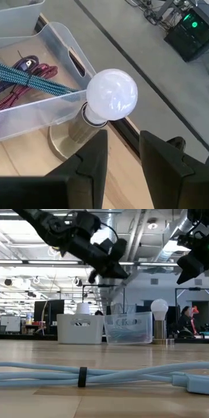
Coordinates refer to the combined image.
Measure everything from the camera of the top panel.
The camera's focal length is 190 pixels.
How far off is the white bulb lamp located at x=111, y=95 from the hand's fingertips? Roughly is fine. 9 centimeters
